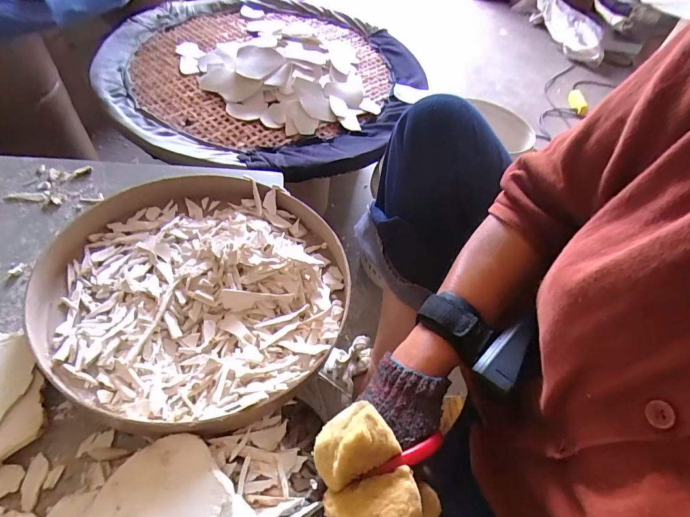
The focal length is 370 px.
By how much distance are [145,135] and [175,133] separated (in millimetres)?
61

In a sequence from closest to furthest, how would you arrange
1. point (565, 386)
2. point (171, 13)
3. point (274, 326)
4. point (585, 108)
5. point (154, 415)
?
1. point (565, 386)
2. point (154, 415)
3. point (274, 326)
4. point (171, 13)
5. point (585, 108)

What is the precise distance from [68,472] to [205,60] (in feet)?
3.339

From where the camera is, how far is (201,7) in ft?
4.018

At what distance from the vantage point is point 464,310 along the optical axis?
0.965 feet

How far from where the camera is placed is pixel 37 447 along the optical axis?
309mm

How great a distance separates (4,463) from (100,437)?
6.6 centimetres

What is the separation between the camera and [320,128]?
90.0 cm

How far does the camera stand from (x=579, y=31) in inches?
70.11

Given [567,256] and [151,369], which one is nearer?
[567,256]

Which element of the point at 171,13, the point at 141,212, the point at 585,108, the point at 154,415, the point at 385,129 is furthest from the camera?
the point at 585,108

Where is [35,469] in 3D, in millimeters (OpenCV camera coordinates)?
(-249, 169, 300)

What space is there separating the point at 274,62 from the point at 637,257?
3.053 ft

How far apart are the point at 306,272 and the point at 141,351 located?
7.07 inches

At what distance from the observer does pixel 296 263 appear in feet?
1.356

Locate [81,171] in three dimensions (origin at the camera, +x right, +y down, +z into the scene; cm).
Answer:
(-35.6, -11.8, 50.1)

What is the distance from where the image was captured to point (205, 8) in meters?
1.228

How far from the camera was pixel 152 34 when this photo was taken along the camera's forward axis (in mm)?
1113

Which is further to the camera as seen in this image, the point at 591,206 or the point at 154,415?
the point at 154,415

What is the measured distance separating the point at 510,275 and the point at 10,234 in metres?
0.541

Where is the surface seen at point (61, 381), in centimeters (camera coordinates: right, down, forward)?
(-24.8, 10.8, 32.6)

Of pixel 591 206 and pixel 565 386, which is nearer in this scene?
pixel 565 386

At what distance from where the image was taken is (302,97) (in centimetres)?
89.1
